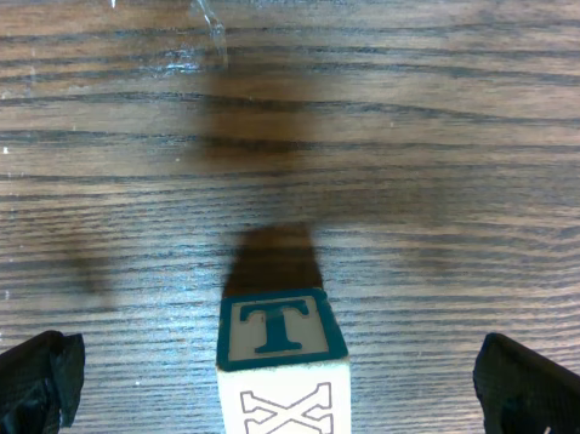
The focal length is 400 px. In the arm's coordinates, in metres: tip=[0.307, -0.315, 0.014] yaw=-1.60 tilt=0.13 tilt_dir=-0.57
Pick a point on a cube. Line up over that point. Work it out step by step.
Cube: at (283, 359)
Going straight down, the gripper lands at: (260, 356)
Offset right in the picture: about 0.005 m
Offset up in the picture: about 0.004 m
Picture right, in the arm's axes = (cos(yaw), sin(yaw)) = (cos(-1.60), sin(-1.60)) = (-0.029, -1.000)
Picture up, in the arm's axes = (-sin(yaw), cos(yaw)) = (1.000, -0.029)
Move = offset right * picture right + offset up * picture up = 0.005 * (-0.029, -1.000) + 0.004 * (1.000, -0.029) = (0.004, -0.005) m
Goal = tip + move = (0.307, -0.315) + (0.004, -0.005) = (0.311, -0.320) m
Length of the move = sqrt(0.004^2 + (-0.005)^2) = 0.006 m
Already lined up (within 0.02 m)? 0.006 < 0.02, so yes
